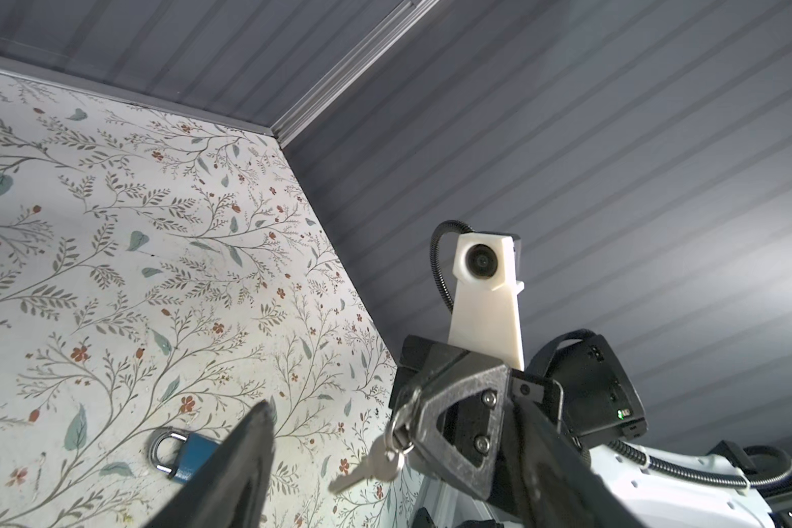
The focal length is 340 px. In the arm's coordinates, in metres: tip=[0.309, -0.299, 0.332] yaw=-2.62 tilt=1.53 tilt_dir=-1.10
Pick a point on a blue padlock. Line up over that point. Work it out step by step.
Blue padlock: at (189, 457)
Spot straight below the gripper: below the image
Error right in the image ≈ 0.071 m
Error up in the image ≈ 0.121 m
Image right, in the arm's axes = (cos(yaw), sin(yaw)) = (cos(-2.62), sin(-2.62)) = (-0.867, -0.498)
Image up, in the arm's axes = (-sin(yaw), cos(yaw)) = (0.498, -0.867)
Move = error right × image right + error up × image up = 0.071 × (-0.867, -0.498) + 0.121 × (0.498, -0.867) = (-0.001, -0.140) m
Target = tip + move = (0.309, -0.299) + (-0.001, -0.140) = (0.308, -0.439) m
Length of the move = √((-0.001)² + (-0.140)²) = 0.140 m
Lined up to begin with (within 0.02 m)? 0.140 ≥ 0.02, so no
